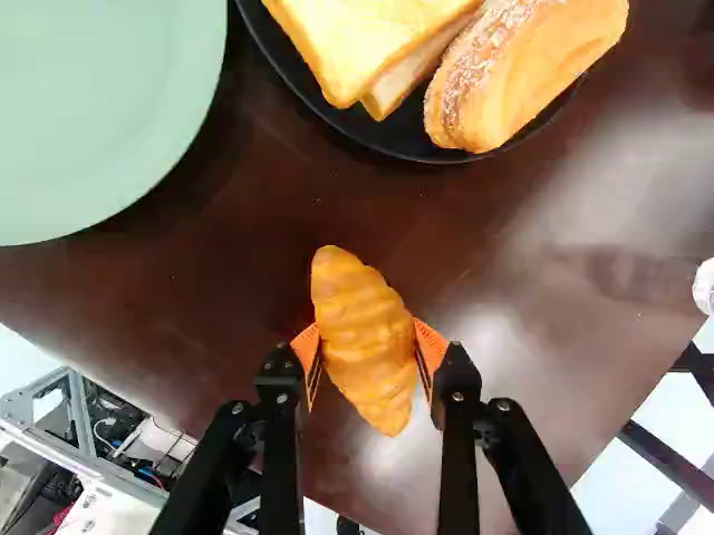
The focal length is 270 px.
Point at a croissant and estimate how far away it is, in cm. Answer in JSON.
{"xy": [363, 320], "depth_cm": 16.0}
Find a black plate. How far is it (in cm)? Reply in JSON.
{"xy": [399, 136], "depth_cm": 17.5}
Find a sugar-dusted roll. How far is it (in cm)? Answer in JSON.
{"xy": [524, 49], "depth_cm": 13.2}
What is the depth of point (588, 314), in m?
0.241
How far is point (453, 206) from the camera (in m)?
0.202
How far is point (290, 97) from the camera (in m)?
0.171
